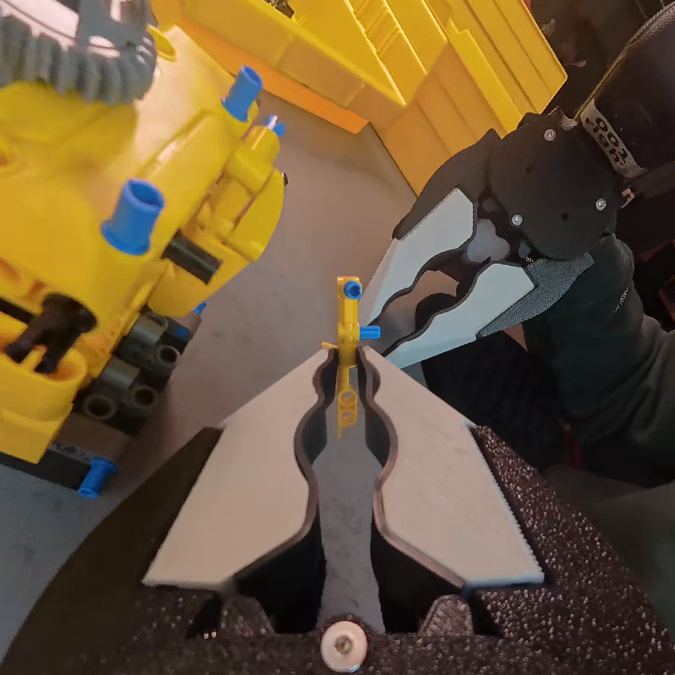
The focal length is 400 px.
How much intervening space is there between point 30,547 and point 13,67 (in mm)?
110

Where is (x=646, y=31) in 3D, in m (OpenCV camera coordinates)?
(0.099, -0.096, 0.138)

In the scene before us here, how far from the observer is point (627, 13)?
4.42m

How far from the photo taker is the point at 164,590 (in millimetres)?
59

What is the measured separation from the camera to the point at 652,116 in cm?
14.9

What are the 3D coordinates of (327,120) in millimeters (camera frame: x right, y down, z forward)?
(-7, -185, 382)

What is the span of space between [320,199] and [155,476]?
261mm

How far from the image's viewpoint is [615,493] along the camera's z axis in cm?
29.2

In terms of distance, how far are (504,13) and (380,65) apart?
0.36 meters

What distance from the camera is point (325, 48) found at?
30.3 centimetres

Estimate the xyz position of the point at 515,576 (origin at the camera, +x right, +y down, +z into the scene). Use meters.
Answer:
(0.029, 0.039, 0.059)

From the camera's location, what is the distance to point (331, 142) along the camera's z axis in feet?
1.22

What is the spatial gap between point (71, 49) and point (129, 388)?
7.7 cm

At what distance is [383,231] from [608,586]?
0.32 meters

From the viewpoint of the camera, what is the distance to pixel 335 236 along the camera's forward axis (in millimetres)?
295

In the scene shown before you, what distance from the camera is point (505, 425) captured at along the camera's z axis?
284 mm

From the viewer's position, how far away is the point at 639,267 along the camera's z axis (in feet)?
10.56

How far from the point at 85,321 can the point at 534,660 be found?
7.0cm
